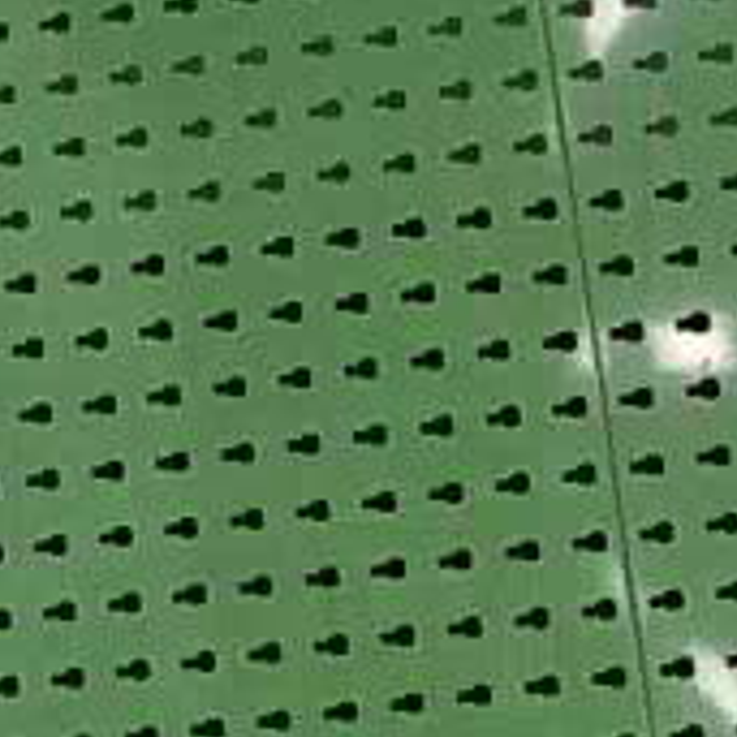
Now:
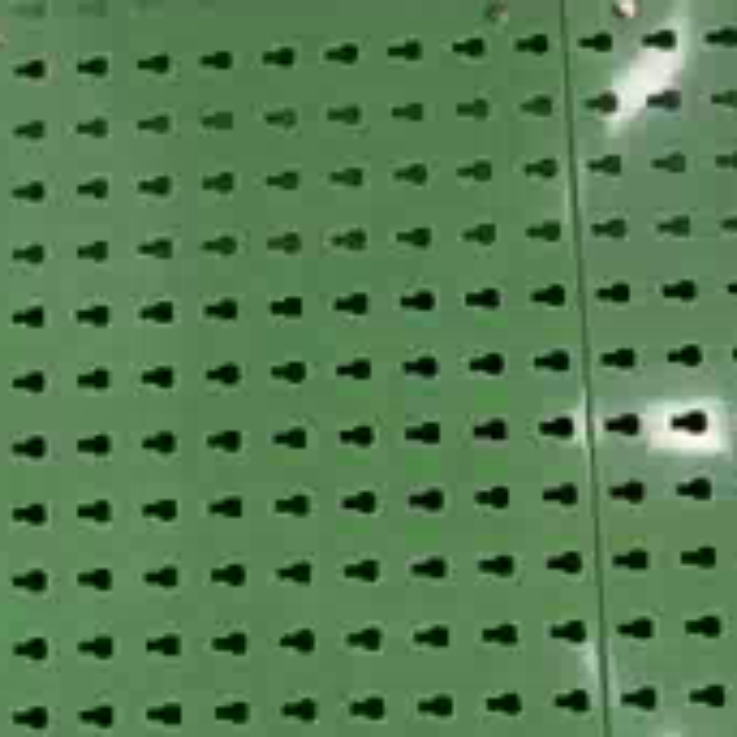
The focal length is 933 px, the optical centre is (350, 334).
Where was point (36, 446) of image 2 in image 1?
[42, 411]
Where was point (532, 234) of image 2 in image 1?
[518, 149]
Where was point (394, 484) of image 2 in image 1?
[403, 414]
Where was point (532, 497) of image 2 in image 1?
[541, 413]
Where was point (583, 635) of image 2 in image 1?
[605, 544]
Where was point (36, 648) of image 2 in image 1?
[65, 610]
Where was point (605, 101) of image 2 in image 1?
[580, 6]
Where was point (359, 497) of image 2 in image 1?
[370, 430]
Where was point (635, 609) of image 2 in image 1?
[654, 514]
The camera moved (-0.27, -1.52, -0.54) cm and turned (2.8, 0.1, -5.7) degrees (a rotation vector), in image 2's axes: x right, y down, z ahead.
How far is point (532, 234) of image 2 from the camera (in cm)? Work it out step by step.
Same point in image 1: (518, 149)
Lens distortion: small
With the camera's turn undone = (518, 149) rotated by (-2.8, -0.1, 5.7) degrees = (530, 213)
Shift in y = 213 - 234 = -21 px
Pixels from centre = 213 - 334 = -121 px
Depth = (focal length * move down - pixels from centre * move ahead) / shift = (933 * (-1.52) - (-121) * (-0.54)) / (-21) = (-1418.16 - 65.34) / (-21) = -1483.5 / (-21) = 70.6 cm
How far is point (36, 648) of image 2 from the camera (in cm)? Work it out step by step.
Same point in image 1: (65, 610)
Lens distortion: small
With the camera's turn undone = (65, 610) rotated by (-2.8, -0.1, 5.7) degrees = (30, 630)
Shift in y = 630 - 648 = -18 px
Pixels from centre = 630 - 334 = 296 px
Depth = (focal length * move down - pixels from centre * move ahead) / shift = (933 * (-1.52) - 296 * (-0.54)) / (-18) = (-1418.16 - (-159.84)) / (-18) = -1258.32 / (-18) = 69.9 cm
